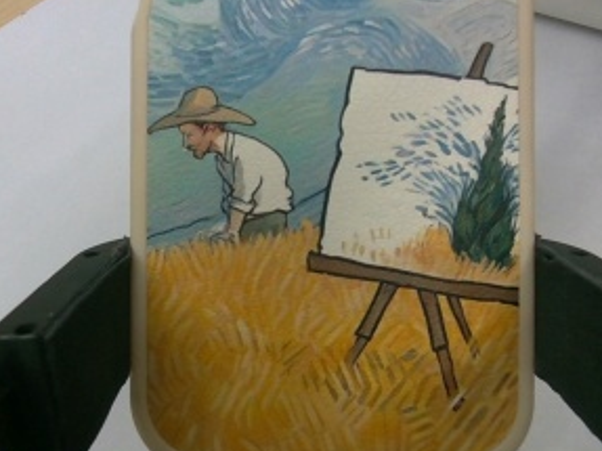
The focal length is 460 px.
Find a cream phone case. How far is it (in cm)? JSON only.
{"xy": [334, 108], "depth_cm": 8.0}
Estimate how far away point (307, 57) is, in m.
0.08
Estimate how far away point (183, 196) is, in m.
0.08
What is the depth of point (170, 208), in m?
0.08
